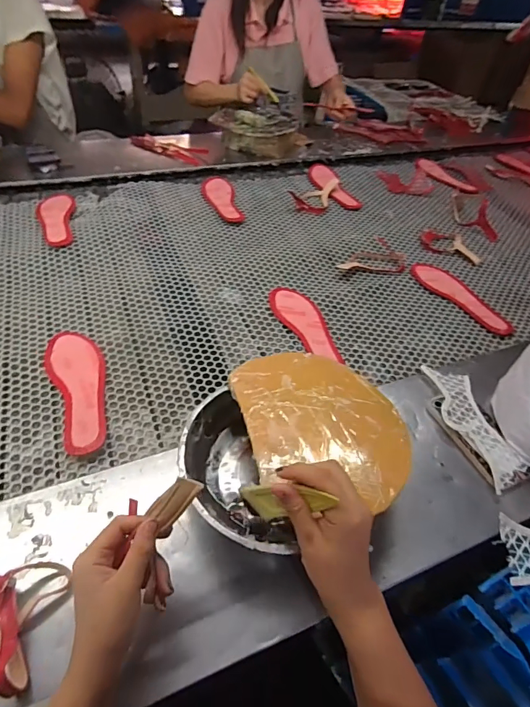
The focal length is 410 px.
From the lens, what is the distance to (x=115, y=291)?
0.782 metres

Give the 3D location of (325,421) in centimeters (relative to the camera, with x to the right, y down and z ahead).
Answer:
(7.2, 8.2, 49.1)

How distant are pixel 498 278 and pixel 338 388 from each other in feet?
1.981

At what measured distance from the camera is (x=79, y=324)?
2.354 feet

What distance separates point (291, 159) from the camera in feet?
3.989

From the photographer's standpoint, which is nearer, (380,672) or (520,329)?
(380,672)

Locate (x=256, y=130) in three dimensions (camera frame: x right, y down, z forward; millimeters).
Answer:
(-25, -615, 1129)

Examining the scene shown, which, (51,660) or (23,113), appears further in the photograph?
(23,113)

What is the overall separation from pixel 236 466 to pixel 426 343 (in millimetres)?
432

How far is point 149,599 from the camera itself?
36.6cm

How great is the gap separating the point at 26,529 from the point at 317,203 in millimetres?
946

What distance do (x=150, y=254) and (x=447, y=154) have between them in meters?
1.103

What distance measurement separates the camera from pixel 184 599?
0.430 metres

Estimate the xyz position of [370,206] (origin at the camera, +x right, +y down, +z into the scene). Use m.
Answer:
(0.281, -0.391, 1.088)

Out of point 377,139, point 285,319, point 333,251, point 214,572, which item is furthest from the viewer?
point 377,139

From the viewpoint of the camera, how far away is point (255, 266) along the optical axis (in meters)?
0.868

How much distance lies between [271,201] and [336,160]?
33.9 centimetres

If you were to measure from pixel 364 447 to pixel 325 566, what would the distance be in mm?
164

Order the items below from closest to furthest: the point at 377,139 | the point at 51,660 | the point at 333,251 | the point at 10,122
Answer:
the point at 51,660 → the point at 333,251 → the point at 10,122 → the point at 377,139

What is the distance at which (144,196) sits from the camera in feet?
3.363

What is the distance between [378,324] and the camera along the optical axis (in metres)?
0.776

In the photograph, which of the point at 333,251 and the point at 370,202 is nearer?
the point at 333,251

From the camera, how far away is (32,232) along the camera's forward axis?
88.4 cm
